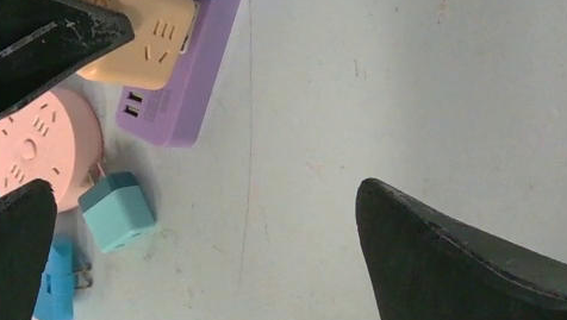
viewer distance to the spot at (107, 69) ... 24.1 centimetres.
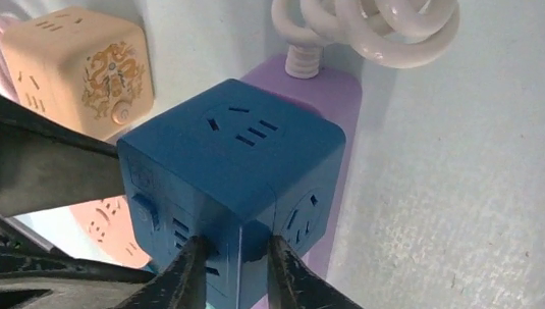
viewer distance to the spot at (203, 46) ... 22.8 centimetres.
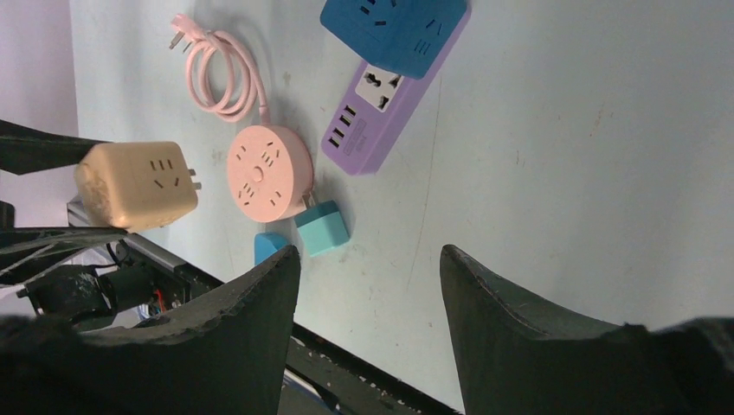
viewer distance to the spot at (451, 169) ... 30.3 centimetres.
